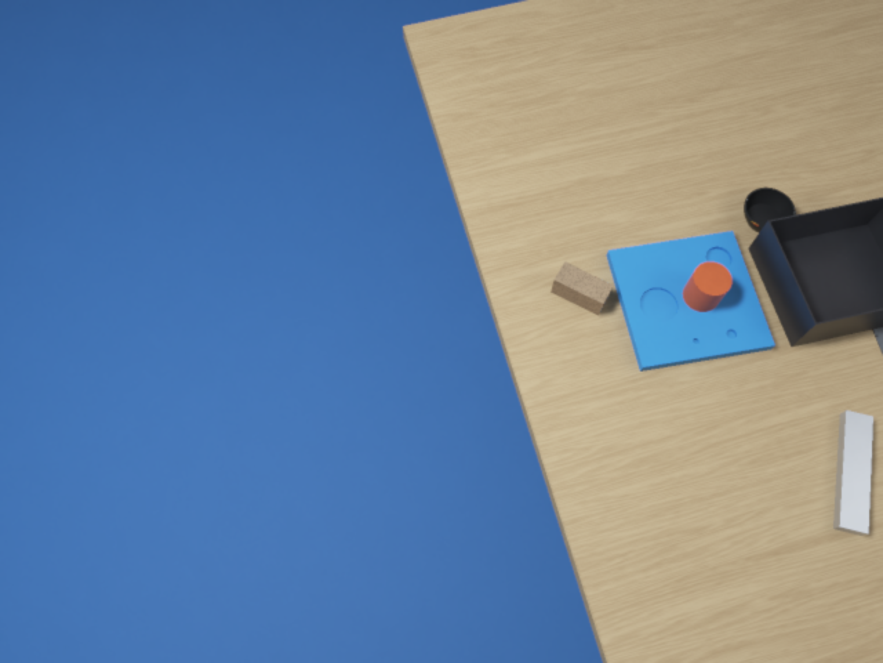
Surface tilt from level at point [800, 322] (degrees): 90
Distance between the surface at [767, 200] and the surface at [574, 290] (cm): 31.2
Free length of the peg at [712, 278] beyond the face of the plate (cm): 4.8
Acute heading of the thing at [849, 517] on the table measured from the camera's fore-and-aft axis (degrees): 16
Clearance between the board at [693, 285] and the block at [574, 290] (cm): 1.3
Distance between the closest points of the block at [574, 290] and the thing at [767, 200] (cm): 21.4
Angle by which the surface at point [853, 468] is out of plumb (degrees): 90
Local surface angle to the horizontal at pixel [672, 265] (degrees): 0
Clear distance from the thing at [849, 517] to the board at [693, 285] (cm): 10.9
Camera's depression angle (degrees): 67
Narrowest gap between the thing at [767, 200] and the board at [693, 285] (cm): 2.4
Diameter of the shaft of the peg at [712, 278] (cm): 4.7
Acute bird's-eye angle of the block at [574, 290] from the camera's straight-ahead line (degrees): 59
